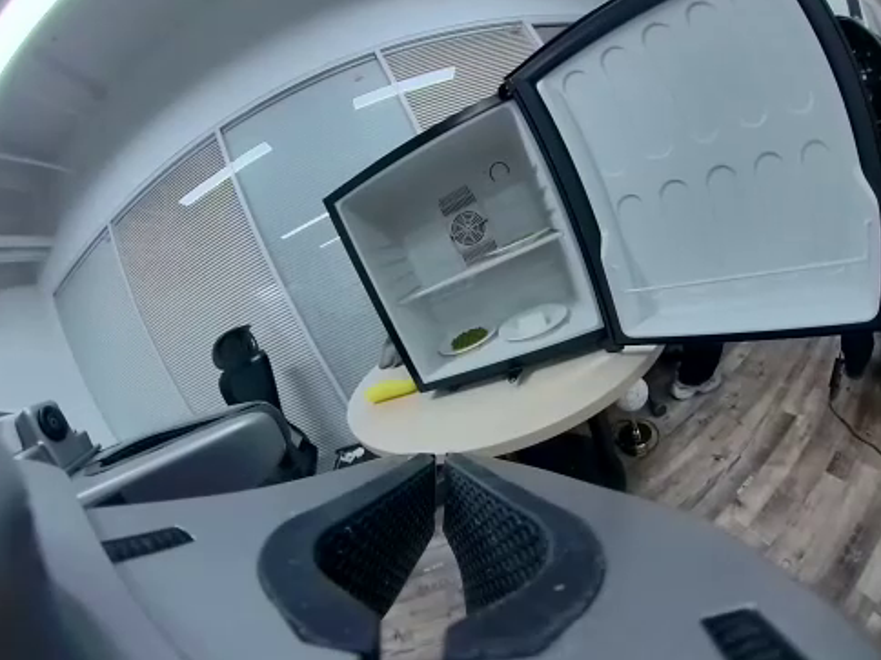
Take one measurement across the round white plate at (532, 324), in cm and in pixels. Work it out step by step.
Actual size: about 14.8 cm
Edge pixels: (501, 335), (567, 309)
Size in pixels = sqrt((567 - 501)^2 + (335 - 309)^2) = 71 px
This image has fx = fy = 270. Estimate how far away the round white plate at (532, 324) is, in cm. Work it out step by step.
Depth = focal length * actual size / size in pixels = 270 * 14.8 / 71 = 56.3 cm
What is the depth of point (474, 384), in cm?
57.1
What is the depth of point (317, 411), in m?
1.602
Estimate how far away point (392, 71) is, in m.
1.361
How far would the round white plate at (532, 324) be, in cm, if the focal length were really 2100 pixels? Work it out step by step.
Depth = focal length * actual size / size in pixels = 2100 * 14.8 / 71 = 437.7 cm
